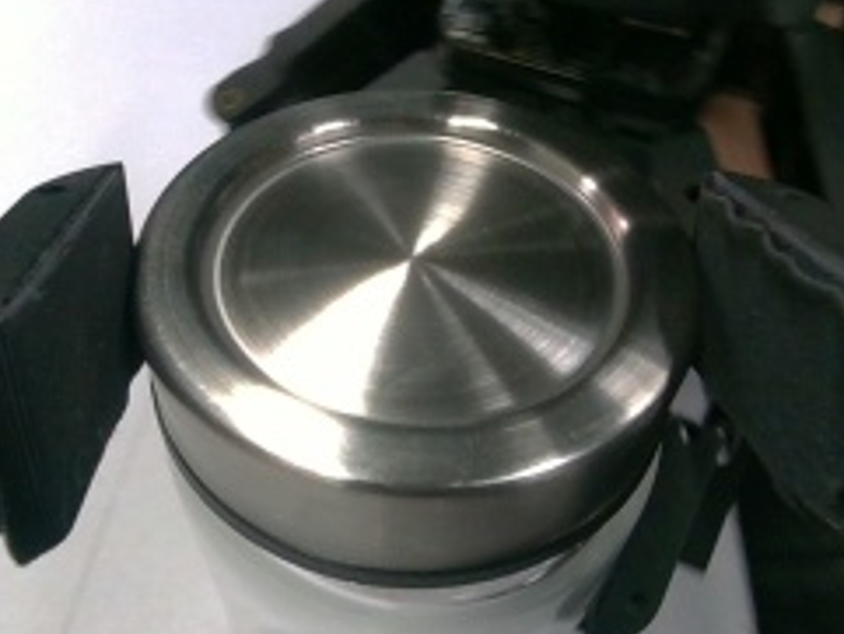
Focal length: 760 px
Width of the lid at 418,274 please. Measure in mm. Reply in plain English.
The estimated width of the lid at 418,274 is 66 mm.
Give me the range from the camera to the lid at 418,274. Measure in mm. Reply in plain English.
The z-distance from the camera to the lid at 418,274 is 107 mm.
